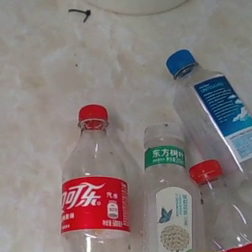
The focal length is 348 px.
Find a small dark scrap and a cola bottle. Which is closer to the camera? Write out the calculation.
Small dark scrap: at (87, 12), depth ≈ 45.7 cm
Cola bottle: at (95, 205), depth ≈ 29.4 cm
Compare the depths: 29.4 < 45.7
Closer: cola bottle
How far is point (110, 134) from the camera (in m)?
0.39
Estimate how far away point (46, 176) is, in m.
0.37
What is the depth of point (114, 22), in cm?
45.7
